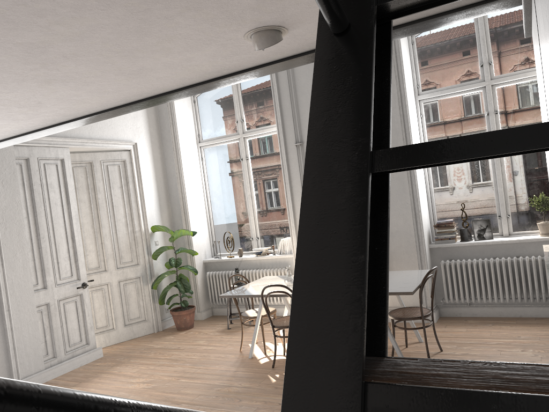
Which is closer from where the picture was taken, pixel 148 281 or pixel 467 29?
pixel 467 29

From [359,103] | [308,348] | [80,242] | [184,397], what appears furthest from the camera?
[80,242]

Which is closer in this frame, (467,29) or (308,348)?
(308,348)

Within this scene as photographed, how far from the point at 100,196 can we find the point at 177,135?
158 centimetres

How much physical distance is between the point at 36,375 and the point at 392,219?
468 centimetres

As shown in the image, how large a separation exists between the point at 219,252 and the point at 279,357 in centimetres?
302

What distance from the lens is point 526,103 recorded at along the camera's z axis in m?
5.75

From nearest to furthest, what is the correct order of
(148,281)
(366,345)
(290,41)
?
1. (366,345)
2. (290,41)
3. (148,281)

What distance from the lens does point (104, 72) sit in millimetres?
2156

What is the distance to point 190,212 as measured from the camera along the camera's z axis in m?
7.74

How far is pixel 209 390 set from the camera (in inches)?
185

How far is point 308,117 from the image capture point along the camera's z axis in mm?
6572

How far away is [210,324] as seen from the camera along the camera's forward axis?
733cm

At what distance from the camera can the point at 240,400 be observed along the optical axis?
14.3 feet

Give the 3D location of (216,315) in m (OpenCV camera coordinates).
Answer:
(-0.97, 1.75, 7.90)

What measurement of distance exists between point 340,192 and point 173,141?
24.4 feet

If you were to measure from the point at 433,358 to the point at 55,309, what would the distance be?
14.6ft

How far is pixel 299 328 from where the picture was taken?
1.56 ft

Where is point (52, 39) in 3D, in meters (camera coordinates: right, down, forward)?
(-0.80, -0.61, 1.71)

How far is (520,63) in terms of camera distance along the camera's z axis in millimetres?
5748

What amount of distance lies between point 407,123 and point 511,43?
5.09 feet

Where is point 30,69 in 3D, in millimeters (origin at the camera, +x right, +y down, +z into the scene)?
(-1023, -588, 1991)

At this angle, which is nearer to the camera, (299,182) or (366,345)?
(366,345)
